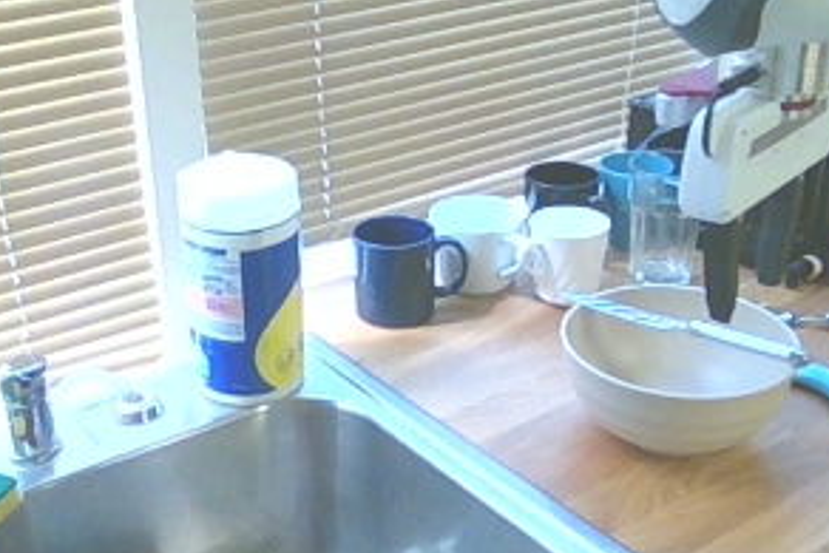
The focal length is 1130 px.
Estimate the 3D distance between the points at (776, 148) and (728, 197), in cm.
7.4
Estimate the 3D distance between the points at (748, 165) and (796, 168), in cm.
8.9
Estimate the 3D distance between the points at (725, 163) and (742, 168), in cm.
2.5
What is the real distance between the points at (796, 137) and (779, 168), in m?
0.030
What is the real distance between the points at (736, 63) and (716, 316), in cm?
18.9
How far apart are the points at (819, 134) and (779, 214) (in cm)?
6.7
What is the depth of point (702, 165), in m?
0.756
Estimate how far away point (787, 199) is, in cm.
86.4
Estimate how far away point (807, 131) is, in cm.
83.1
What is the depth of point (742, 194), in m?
0.772
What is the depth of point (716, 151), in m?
0.748
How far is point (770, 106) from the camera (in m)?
0.772
